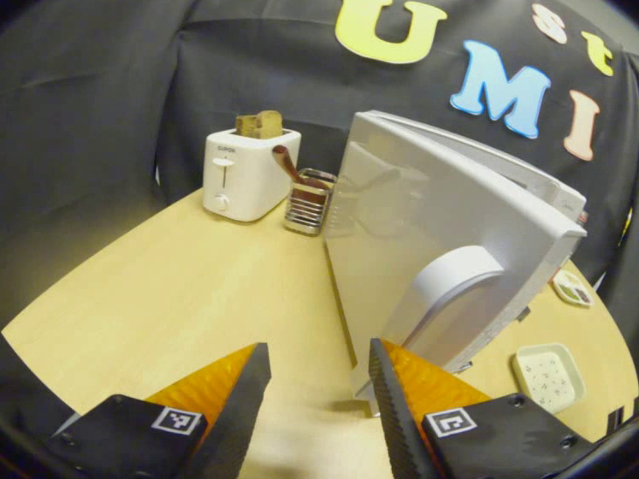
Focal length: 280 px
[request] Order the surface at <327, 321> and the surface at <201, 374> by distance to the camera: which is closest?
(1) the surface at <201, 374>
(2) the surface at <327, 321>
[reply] (1)
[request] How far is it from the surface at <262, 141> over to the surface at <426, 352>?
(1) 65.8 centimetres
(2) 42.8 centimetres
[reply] (2)
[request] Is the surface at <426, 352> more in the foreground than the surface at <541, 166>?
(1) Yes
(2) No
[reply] (1)
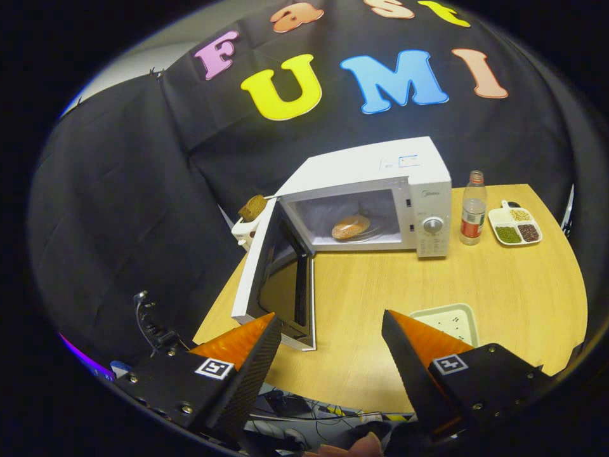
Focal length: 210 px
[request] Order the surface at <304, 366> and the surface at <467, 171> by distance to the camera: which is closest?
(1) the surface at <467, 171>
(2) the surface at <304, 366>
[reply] (2)
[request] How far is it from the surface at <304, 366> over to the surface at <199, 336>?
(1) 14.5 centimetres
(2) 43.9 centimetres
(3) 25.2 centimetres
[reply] (2)
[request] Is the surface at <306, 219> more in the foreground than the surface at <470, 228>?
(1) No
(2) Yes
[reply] (1)
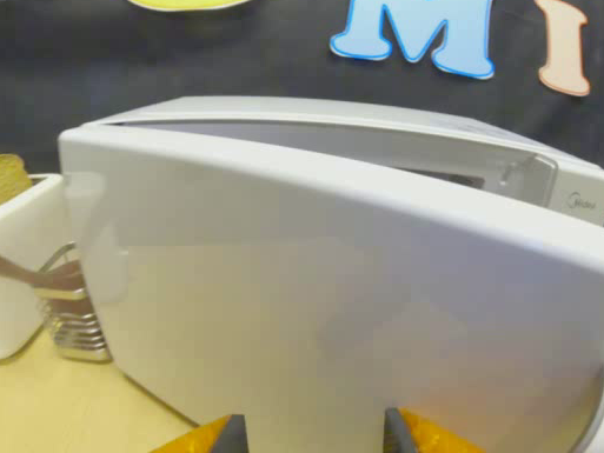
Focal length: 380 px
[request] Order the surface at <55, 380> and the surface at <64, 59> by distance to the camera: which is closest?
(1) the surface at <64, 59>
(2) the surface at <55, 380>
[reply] (2)
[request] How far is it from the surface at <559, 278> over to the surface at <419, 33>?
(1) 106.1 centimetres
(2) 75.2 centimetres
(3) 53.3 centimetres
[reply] (2)
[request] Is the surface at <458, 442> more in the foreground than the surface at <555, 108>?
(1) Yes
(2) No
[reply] (1)
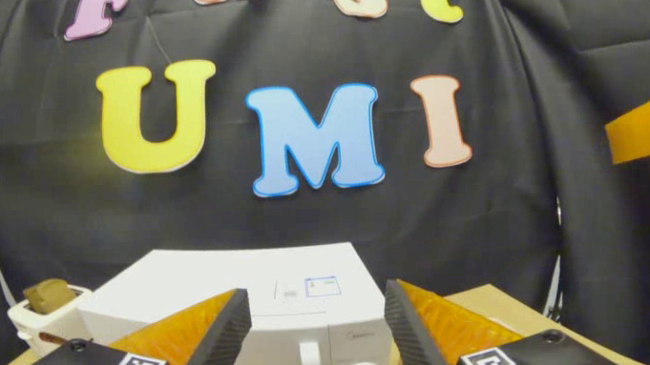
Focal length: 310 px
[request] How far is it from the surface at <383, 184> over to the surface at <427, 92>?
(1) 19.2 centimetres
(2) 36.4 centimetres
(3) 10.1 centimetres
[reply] (2)
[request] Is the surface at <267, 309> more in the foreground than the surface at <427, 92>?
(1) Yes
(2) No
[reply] (1)
